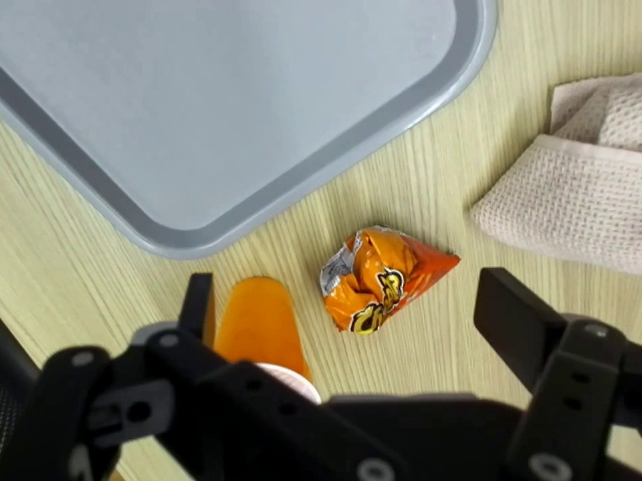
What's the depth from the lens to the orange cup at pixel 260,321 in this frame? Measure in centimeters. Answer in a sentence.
In camera coordinates, the orange cup at pixel 260,321 has a depth of 36.7 cm.
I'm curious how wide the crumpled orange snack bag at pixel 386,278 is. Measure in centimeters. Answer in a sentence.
From the image, the width of the crumpled orange snack bag at pixel 386,278 is estimated at 8.7 cm.
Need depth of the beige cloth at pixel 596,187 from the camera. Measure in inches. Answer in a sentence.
From the lens, the beige cloth at pixel 596,187 is about 12.0 in away.
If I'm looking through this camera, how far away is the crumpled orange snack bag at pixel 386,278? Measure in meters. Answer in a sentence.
The crumpled orange snack bag at pixel 386,278 has a depth from the camera of 0.358 m.
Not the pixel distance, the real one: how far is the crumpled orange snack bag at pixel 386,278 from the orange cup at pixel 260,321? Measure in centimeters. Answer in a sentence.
As the crow flies, the crumpled orange snack bag at pixel 386,278 to the orange cup at pixel 260,321 is 9.9 cm.
